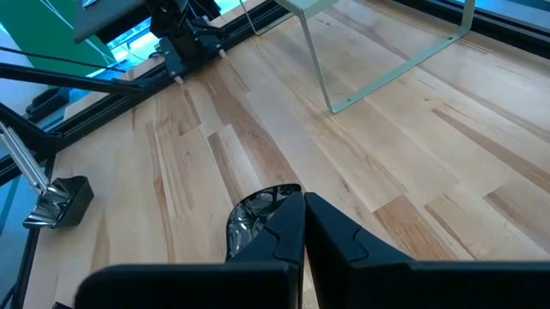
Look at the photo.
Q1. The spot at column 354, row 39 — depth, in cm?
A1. ~46.9 cm

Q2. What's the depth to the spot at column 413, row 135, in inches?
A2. ~12.7 in

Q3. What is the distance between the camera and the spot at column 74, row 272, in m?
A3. ~0.373 m

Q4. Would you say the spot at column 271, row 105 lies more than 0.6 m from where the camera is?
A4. Nope

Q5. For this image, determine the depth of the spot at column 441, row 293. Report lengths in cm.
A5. ~3.6 cm

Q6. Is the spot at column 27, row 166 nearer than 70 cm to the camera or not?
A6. Yep

